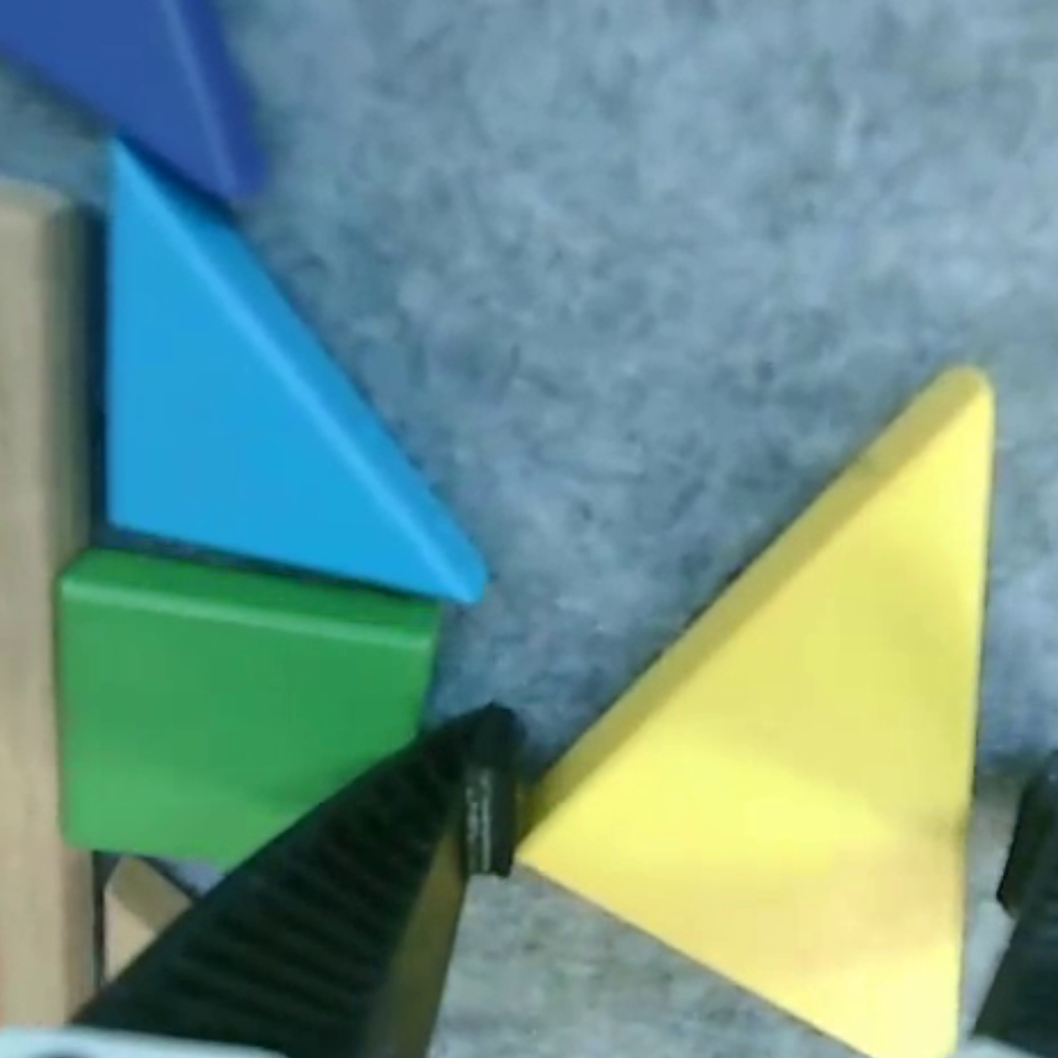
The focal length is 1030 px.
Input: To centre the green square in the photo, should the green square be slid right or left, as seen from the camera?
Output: right
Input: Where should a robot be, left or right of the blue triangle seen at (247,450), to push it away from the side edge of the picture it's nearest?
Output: left
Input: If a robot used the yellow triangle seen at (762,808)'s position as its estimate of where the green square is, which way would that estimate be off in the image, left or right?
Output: right
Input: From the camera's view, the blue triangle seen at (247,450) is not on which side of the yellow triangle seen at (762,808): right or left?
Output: right
